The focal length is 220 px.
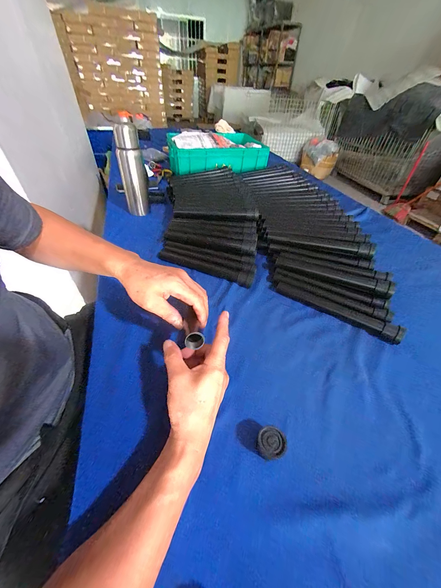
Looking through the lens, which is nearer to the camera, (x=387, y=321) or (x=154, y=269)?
(x=154, y=269)

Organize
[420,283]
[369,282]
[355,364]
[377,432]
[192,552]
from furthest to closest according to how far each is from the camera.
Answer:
[420,283] > [369,282] > [355,364] > [377,432] > [192,552]

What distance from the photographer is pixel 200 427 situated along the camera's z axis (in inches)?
9.65

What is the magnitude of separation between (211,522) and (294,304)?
0.372m

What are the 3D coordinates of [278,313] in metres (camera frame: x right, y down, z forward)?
(0.122, 0.040, 0.465)

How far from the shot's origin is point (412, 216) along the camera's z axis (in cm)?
208.5

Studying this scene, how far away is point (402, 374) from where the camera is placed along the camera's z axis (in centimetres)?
38.5

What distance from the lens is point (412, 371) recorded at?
39.2cm

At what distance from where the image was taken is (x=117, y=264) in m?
0.325

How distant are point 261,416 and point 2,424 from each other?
0.313 meters

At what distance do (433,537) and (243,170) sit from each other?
3.463 ft

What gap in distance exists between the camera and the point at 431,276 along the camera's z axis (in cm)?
58.6

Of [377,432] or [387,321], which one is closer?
[377,432]

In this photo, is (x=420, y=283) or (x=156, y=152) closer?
(x=420, y=283)

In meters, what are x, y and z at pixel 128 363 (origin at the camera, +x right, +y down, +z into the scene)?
(-0.167, 0.126, 0.401)

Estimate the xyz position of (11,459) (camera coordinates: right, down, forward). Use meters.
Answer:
(-0.228, 0.180, 0.240)

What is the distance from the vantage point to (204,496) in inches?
10.37

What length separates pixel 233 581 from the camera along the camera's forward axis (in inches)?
8.36

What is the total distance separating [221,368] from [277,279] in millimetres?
313

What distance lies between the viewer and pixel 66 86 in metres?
1.237

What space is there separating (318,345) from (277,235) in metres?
0.308

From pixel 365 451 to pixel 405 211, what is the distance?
2.549 metres

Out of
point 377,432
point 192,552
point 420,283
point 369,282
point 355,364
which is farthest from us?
point 420,283
